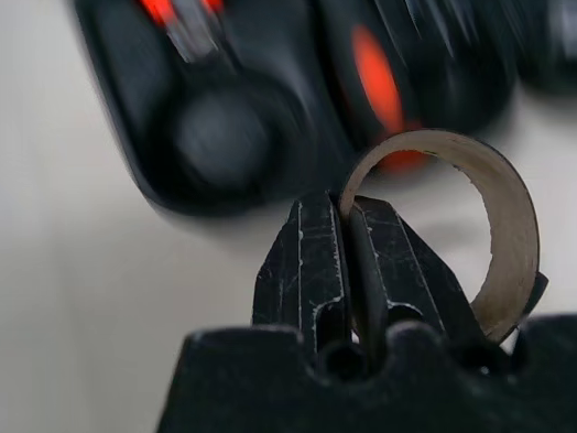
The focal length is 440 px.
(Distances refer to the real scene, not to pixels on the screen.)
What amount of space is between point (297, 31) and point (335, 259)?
118mm

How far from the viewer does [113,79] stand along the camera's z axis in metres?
0.153

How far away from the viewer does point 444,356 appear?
2.24 inches

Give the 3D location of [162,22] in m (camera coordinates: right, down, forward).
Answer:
(-0.047, -0.073, 0.162)

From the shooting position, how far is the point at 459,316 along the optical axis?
0.063 metres

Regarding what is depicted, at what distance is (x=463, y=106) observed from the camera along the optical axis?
6.18 inches

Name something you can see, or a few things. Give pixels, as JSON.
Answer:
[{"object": "grey tape ring", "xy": [502, 234]}]

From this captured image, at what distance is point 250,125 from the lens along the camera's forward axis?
159mm

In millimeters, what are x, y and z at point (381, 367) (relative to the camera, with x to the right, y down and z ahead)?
(13, 21, 62)

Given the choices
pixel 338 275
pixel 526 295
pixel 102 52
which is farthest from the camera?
pixel 102 52

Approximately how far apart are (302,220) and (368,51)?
9.9 cm

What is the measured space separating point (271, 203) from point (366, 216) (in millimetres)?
69

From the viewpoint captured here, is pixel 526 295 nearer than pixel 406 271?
No

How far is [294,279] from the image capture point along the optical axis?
0.068 m

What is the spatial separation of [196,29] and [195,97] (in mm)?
27

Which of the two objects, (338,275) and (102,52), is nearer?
(338,275)

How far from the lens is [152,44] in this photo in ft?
0.530

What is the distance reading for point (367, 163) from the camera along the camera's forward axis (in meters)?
0.105
